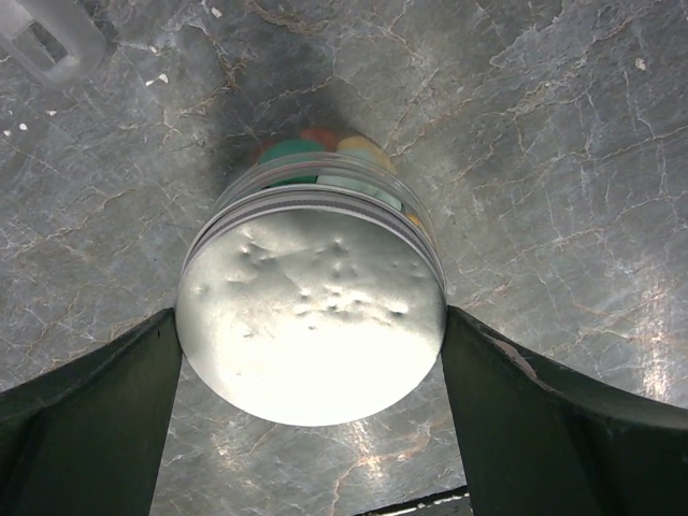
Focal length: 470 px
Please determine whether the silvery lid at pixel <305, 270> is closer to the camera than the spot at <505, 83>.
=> yes
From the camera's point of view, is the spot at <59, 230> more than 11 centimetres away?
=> yes
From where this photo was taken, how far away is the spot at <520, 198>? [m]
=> 0.211 metres
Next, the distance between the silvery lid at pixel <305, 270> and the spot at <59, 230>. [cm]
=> 13.5 centimetres
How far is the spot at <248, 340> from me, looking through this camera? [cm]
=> 13.6 centimetres
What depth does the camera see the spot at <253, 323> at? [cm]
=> 13.4 centimetres
